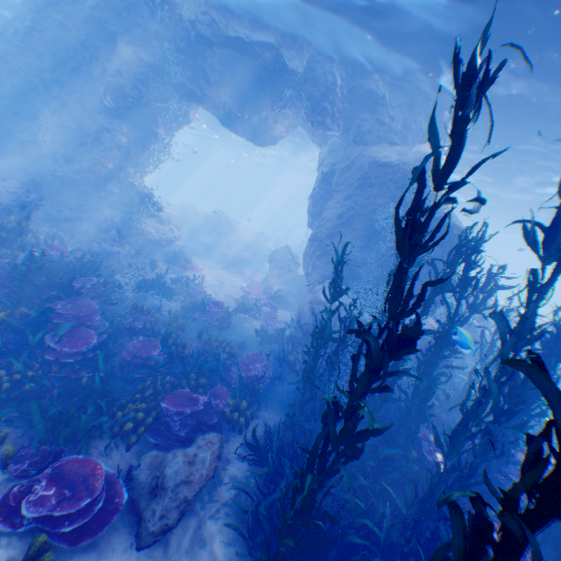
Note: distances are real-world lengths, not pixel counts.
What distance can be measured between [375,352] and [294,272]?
1611cm

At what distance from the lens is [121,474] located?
5934 millimetres

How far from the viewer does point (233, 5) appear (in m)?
11.0

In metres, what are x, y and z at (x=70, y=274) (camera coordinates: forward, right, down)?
(9.73, -7.29, -0.20)

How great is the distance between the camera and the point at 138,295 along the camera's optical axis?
1311 centimetres

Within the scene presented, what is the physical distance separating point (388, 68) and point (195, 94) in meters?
9.10

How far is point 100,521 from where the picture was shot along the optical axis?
4793mm

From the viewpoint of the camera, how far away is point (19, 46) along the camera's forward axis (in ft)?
45.3

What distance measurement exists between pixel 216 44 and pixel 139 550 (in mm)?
15813

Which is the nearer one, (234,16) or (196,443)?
(196,443)

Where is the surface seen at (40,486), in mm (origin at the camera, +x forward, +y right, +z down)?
(4594, -3926, 3381)

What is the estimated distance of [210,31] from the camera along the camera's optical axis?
440 inches

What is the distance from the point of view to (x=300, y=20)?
35.0 ft

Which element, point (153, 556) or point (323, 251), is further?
point (323, 251)

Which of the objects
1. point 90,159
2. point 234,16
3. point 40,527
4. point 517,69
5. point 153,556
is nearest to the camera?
point 40,527

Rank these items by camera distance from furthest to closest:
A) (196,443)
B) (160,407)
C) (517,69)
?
1. (517,69)
2. (160,407)
3. (196,443)

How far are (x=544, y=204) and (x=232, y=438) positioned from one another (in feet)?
100

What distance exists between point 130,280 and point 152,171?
9.75 meters

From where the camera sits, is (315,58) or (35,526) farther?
(315,58)

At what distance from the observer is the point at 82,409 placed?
6.35 m

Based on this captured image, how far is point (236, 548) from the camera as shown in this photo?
5.27 m

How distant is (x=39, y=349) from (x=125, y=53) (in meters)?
13.5

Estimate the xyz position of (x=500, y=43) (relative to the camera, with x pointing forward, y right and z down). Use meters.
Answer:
(8.84, 6.95, -7.48)
